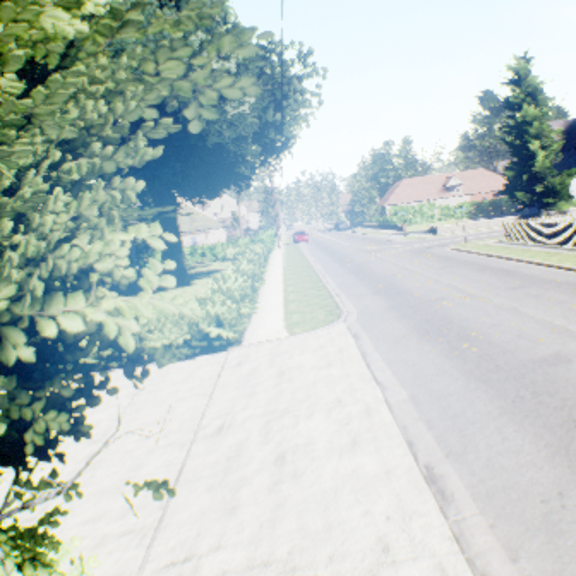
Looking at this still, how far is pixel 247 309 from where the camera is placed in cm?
1867

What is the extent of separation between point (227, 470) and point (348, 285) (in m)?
17.5

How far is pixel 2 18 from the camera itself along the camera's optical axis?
4.72 feet

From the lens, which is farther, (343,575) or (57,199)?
(343,575)

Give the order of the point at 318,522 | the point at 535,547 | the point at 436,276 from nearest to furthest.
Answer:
the point at 535,547
the point at 318,522
the point at 436,276

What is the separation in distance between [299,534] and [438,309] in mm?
11503

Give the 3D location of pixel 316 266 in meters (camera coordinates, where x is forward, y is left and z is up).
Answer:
(36.48, -1.95, 1.62)

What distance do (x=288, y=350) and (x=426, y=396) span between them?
5.16m

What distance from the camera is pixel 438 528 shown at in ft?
19.7

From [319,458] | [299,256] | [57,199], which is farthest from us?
[299,256]

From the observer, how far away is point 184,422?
414 inches

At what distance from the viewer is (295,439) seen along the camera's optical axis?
8.70 metres

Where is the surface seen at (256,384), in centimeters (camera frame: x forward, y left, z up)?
(1193, 61, -188)

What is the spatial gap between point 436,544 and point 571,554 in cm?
121

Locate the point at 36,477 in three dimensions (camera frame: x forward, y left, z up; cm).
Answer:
(917, 371, -271)

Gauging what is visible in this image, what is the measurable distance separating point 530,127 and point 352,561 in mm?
51305

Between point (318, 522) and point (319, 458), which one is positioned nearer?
point (318, 522)

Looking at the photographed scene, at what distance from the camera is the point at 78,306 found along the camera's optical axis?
235 centimetres

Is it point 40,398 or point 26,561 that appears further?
point 26,561

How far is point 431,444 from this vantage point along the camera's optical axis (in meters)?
7.88

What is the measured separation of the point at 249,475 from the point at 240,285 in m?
13.3

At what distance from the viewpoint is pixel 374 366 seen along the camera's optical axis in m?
12.0

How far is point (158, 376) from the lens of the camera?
46.2 feet
